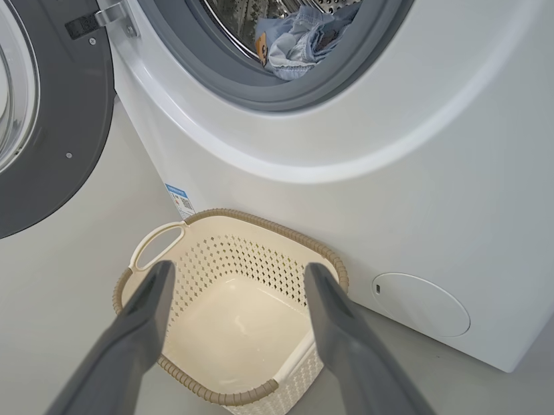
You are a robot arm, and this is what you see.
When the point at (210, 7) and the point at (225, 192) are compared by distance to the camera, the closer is the point at (210, 7).
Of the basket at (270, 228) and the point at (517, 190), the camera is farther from the basket at (270, 228).
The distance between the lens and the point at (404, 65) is 24 cm.
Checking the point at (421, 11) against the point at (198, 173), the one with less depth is the point at (421, 11).
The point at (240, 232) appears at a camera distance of 48 cm.
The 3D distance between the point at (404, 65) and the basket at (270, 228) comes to 25 cm.
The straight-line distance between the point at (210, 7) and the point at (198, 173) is 21 cm.
